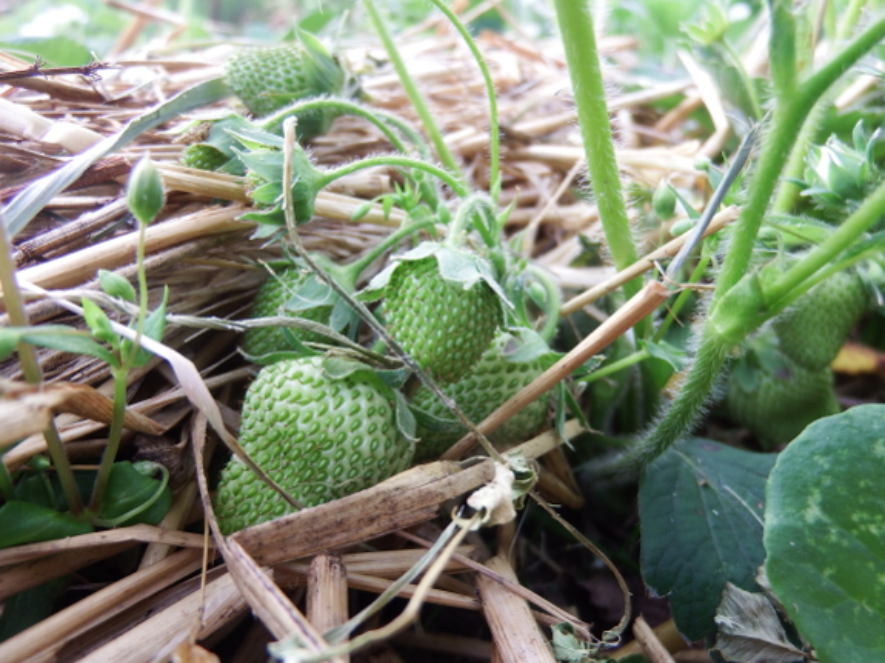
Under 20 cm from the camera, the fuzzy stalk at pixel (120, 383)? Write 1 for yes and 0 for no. 1
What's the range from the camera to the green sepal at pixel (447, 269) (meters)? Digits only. 0.148
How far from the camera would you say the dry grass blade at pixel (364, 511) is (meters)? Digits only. 0.142
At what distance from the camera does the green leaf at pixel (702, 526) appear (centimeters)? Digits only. 17.4
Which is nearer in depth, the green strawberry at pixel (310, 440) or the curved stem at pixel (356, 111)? green strawberry
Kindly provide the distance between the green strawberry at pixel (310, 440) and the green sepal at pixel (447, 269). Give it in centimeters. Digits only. 3.4
